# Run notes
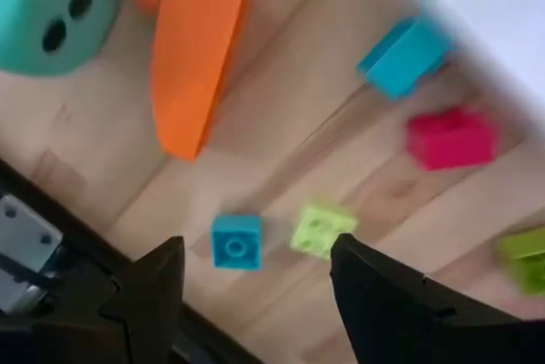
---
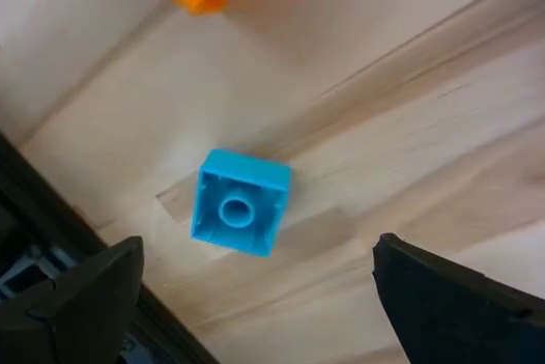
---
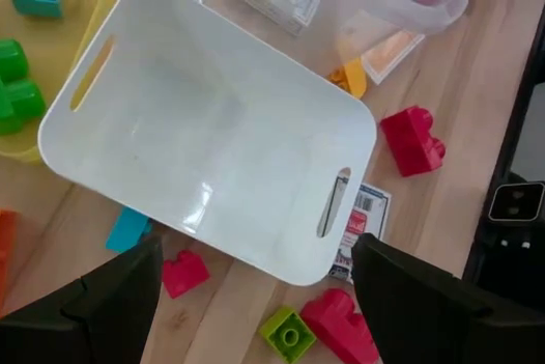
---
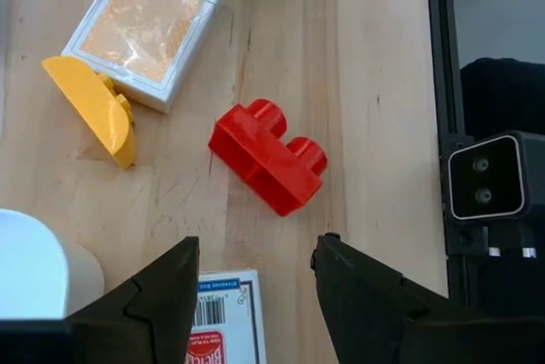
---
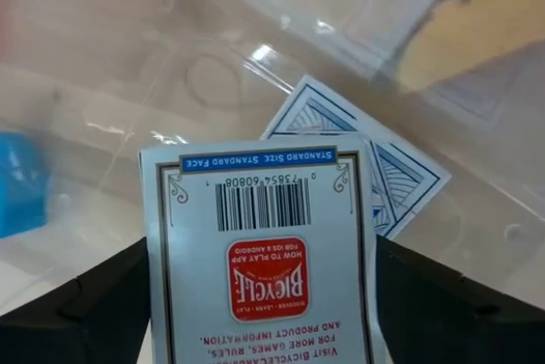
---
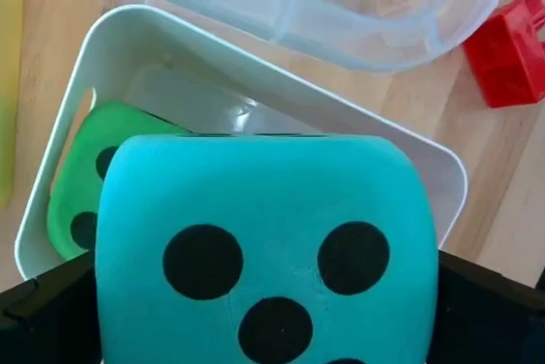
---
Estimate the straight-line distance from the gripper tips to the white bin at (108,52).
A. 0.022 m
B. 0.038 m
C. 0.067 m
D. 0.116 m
D
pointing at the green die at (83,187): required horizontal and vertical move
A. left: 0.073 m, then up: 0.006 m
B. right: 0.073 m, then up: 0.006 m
A
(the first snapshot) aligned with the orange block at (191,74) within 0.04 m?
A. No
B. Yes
A
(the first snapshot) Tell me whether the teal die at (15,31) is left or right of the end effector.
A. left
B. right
A
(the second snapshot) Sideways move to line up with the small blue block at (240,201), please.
left: 0.004 m
